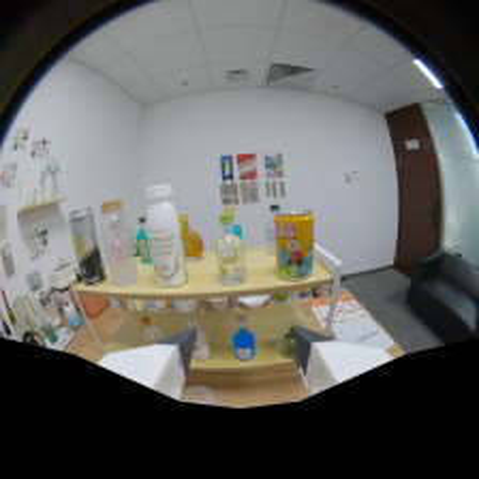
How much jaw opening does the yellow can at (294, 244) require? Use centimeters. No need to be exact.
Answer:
Maybe 5 cm.
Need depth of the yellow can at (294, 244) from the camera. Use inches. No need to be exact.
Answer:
Approximately 9 in.
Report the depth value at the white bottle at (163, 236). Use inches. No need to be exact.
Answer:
It's about 10 in away.
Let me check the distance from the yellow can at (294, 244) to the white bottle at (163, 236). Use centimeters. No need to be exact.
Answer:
Close to 18 cm.
